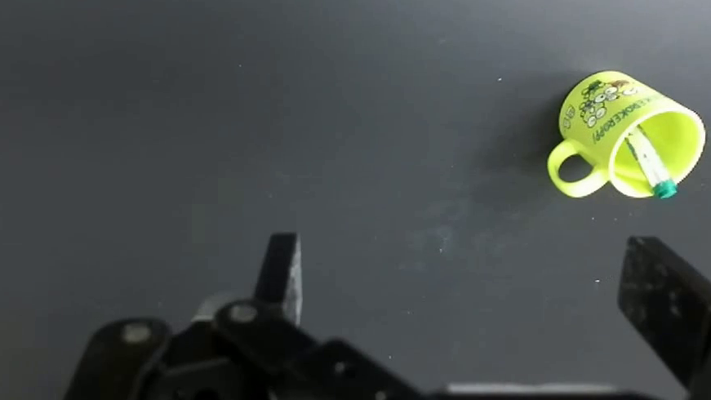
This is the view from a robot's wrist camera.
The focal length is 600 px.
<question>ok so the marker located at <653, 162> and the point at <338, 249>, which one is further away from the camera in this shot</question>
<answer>the point at <338, 249></answer>
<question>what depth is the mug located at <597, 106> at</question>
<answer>541 mm</answer>
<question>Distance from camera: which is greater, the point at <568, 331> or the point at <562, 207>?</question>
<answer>the point at <568, 331></answer>
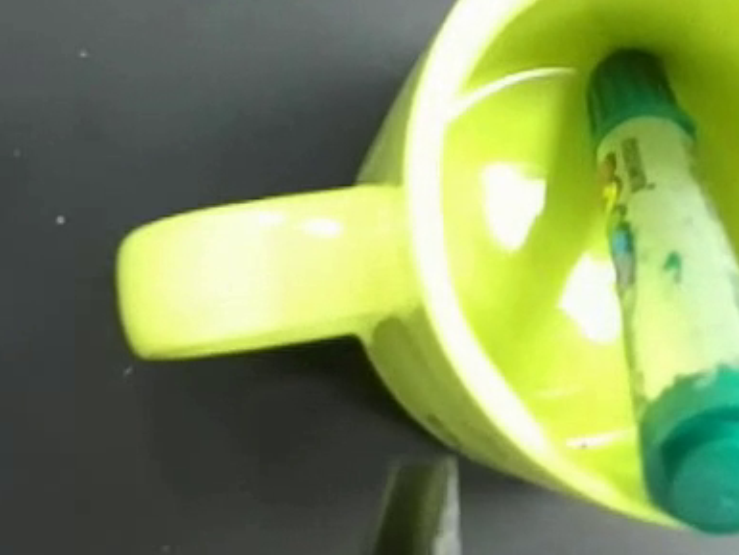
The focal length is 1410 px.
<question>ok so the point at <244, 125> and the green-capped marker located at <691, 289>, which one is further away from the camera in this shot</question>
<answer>the point at <244, 125></answer>
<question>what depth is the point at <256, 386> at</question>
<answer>264 mm</answer>
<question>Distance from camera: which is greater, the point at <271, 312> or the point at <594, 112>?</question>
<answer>the point at <594, 112></answer>
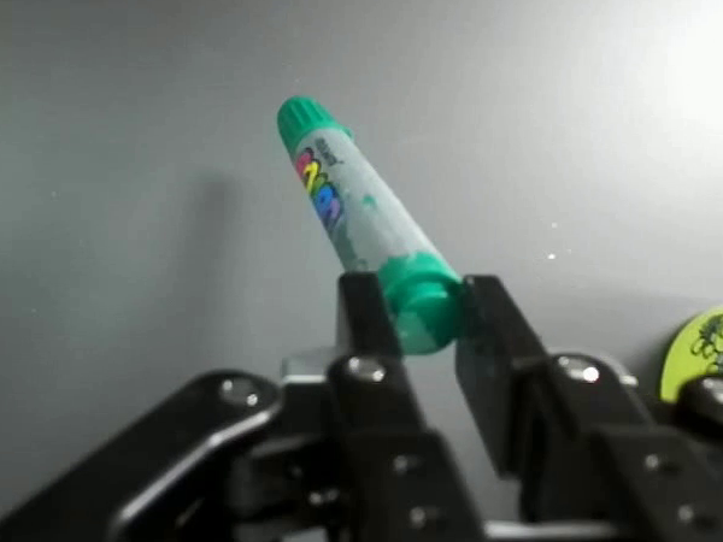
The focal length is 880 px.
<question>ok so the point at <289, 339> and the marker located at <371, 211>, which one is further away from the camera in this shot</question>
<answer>the point at <289, 339></answer>
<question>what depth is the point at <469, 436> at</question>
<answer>329 mm</answer>
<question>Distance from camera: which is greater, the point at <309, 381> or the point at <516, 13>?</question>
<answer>the point at <516, 13></answer>
